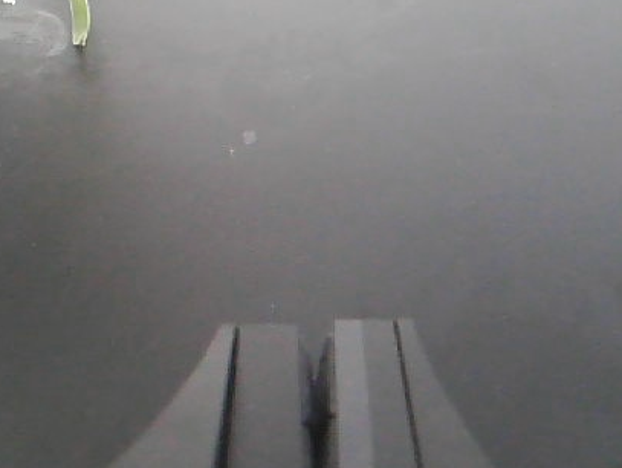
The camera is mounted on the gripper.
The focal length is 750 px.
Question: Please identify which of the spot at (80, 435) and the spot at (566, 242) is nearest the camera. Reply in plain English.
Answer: Of the spot at (566, 242) and the spot at (80, 435), the one nearer the lens is the spot at (80, 435).

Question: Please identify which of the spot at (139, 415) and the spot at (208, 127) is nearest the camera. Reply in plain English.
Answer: Of the spot at (208, 127) and the spot at (139, 415), the one nearer the lens is the spot at (139, 415).

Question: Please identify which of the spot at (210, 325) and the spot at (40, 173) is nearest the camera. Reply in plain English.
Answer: Of the spot at (40, 173) and the spot at (210, 325), the one nearer the lens is the spot at (210, 325).

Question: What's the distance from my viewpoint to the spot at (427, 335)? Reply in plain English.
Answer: The spot at (427, 335) sits 29.9 centimetres from the camera.

